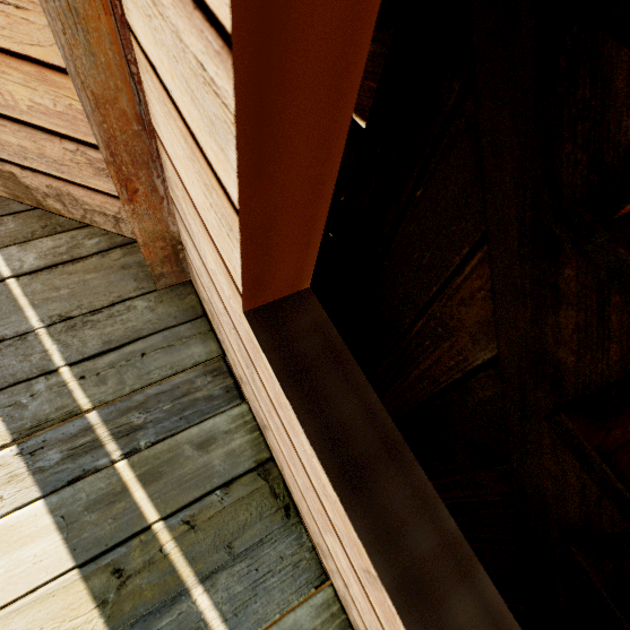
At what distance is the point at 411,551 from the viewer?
737 mm

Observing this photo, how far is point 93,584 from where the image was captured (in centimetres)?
121

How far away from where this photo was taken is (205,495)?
4.54 feet

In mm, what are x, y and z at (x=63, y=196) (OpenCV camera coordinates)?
(-1212, -573, 1746)

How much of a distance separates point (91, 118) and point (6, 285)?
1107mm

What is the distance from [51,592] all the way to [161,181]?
4.62 feet

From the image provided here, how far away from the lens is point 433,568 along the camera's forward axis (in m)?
0.73

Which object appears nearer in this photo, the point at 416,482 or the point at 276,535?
the point at 416,482

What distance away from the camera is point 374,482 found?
2.59 ft

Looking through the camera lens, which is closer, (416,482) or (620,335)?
(620,335)

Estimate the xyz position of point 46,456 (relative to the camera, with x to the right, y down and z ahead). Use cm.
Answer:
(-101, 53, 138)

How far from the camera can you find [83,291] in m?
1.71

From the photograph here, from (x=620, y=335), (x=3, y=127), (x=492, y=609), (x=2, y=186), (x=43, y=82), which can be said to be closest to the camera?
(x=620, y=335)

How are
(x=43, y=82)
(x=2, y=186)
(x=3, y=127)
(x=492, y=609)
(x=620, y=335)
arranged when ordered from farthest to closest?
(x=2, y=186) → (x=3, y=127) → (x=43, y=82) → (x=492, y=609) → (x=620, y=335)

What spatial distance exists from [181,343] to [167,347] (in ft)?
0.20

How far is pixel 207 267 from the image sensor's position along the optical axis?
1193 millimetres

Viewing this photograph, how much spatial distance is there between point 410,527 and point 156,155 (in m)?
1.29

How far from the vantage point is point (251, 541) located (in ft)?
4.39

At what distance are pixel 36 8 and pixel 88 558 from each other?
1717 millimetres

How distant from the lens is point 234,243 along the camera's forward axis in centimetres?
74

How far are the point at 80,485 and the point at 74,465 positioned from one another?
0.09 metres

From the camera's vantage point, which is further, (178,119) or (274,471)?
(274,471)

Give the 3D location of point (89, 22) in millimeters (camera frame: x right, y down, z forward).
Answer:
(-530, -689, 845)
